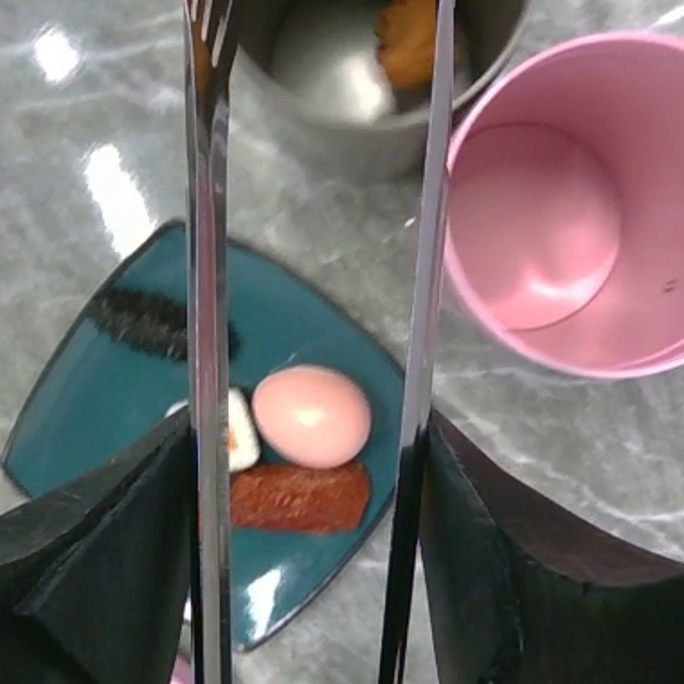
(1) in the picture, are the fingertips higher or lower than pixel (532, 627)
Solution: higher
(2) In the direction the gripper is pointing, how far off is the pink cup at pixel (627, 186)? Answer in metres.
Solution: approx. 0.188 m
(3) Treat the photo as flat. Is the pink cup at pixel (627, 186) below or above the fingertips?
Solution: above
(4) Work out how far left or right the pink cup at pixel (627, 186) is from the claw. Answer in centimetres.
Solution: 14.3 cm right
